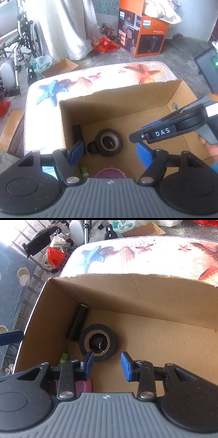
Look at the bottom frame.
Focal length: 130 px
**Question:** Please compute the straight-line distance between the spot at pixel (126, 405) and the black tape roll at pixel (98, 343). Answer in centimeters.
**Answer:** 21.3 centimeters.

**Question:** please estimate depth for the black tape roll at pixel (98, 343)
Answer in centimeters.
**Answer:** 26.3 centimeters.

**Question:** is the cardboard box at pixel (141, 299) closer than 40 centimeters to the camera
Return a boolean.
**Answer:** True

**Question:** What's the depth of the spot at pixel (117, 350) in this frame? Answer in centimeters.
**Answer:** 25.0 centimeters.

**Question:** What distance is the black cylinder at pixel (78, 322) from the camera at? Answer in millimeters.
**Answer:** 282 millimeters.

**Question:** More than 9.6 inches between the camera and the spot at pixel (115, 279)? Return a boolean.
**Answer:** False

